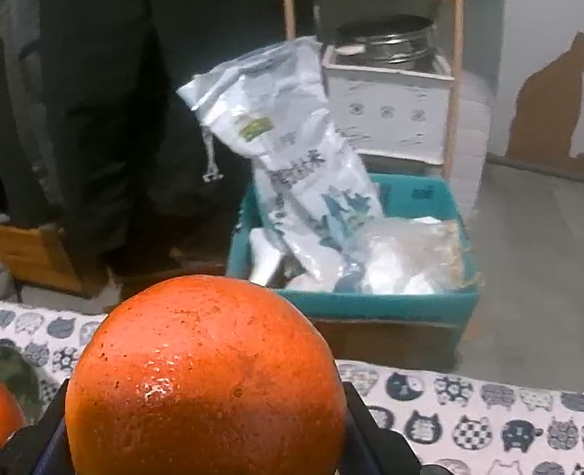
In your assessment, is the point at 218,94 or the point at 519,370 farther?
the point at 519,370

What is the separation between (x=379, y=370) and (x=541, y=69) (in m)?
1.43

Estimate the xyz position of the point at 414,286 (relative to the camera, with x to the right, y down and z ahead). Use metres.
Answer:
(0.172, 0.065, 0.584)

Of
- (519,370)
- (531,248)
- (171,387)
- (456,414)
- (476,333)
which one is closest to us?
(171,387)

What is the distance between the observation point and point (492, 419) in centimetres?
37.6

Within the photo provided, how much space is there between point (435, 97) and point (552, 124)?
108.5cm

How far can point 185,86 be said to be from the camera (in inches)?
21.21

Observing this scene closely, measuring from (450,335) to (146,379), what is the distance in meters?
0.59

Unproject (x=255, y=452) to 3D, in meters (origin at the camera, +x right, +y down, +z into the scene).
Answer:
(-0.006, 0.040, 0.073)

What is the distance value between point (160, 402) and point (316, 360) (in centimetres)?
3.4

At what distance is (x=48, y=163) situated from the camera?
625mm

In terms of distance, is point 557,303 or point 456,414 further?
point 557,303

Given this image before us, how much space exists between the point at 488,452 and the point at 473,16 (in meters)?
0.93

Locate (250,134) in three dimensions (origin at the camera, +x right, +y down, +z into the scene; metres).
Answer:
(-0.052, -0.136, 0.558)

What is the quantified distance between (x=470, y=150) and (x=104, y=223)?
3.031 feet

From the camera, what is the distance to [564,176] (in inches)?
59.84

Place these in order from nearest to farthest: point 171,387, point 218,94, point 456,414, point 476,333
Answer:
point 171,387 → point 456,414 → point 218,94 → point 476,333

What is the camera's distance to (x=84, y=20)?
0.49 metres

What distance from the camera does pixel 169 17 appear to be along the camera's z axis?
1.785 feet

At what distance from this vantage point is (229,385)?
0.08 m

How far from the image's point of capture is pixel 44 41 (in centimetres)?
50.4

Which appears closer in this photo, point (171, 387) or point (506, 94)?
point (171, 387)

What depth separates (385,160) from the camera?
30.68 inches
